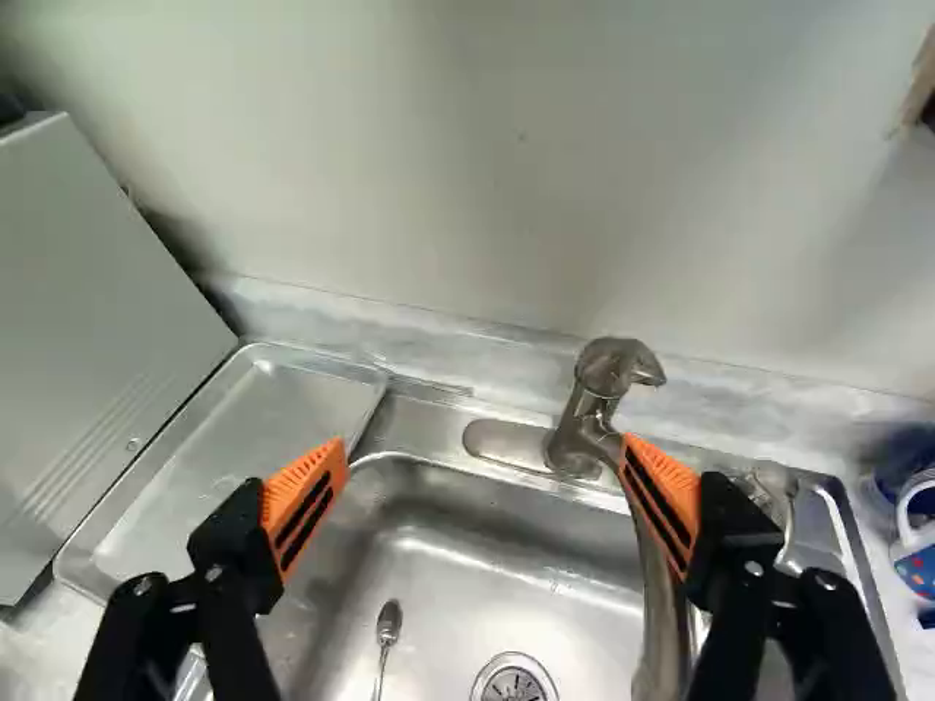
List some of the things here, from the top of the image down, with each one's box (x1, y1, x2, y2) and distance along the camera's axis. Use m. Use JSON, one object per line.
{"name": "metal faucet", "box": [545, 337, 692, 701], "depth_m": 0.305}
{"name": "metal tray", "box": [53, 343, 387, 603], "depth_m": 0.469}
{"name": "stainless steel sink", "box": [262, 384, 898, 701], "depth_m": 0.499}
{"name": "metal spoon", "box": [371, 599, 403, 701], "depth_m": 0.473}

